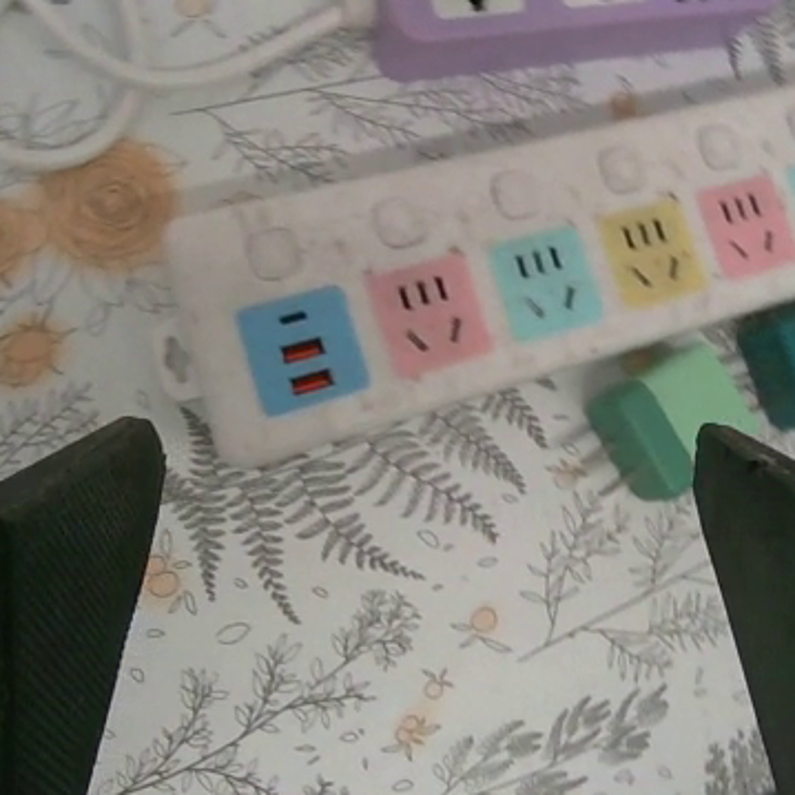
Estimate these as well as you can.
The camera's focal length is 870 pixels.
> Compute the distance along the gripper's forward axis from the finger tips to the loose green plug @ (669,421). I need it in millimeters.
86 millimeters more.
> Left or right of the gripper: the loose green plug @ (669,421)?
I'd say right.
